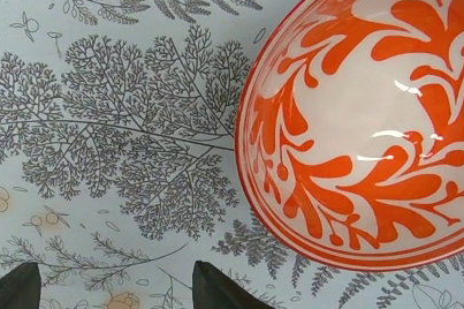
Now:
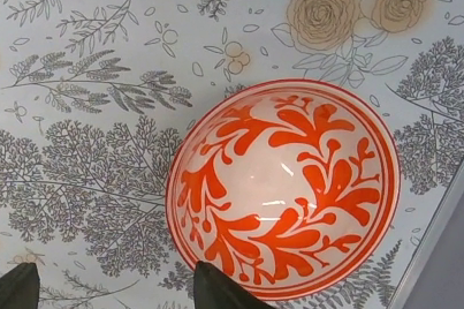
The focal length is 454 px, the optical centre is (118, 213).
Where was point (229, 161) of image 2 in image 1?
[314, 84]
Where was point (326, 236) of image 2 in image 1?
[451, 183]
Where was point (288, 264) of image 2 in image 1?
[395, 222]
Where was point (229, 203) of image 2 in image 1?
[311, 141]
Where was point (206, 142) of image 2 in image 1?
[287, 54]
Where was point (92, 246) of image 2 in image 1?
[128, 202]
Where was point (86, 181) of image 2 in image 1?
[120, 118]
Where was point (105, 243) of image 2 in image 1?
[144, 199]
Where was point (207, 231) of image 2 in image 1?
[284, 178]
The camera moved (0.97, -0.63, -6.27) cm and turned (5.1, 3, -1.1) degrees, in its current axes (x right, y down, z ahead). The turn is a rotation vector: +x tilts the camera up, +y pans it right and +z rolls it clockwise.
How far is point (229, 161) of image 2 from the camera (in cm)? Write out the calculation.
Match in image 1: (314, 84)
Lens distortion: small
Without the rotation = (314, 84) rotated by (-5.1, -3, 1.1) degrees = (285, 132)
Parallax in x = 285 - 229 = 56 px
Pixels from centre = 285 - 118 = 167 px
Depth = (focal length · move right - pixels from centre · move ahead) / parallax = (454 · 0.97 - 167 · (-6.27)) / 56 = (440.38 - (-1047.09)) / 56 = 1487.47 / 56 = 26.6 cm
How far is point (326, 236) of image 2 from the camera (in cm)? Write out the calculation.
Match in image 1: (451, 183)
Lens distortion: small
Without the rotation = (451, 183) rotated by (-5.1, -3, 1.1) degrees = (415, 230)
Parallax in x = 415 - 326 = 89 px
Pixels from centre = 415 - 118 = 297 px
Depth = (focal length · move right - pixels from centre · move ahead) / parallax = (454 · 0.97 - 297 · (-6.27)) / 89 = (440.38 - (-1862.19)) / 89 = 2302.57 / 89 = 25.9 cm
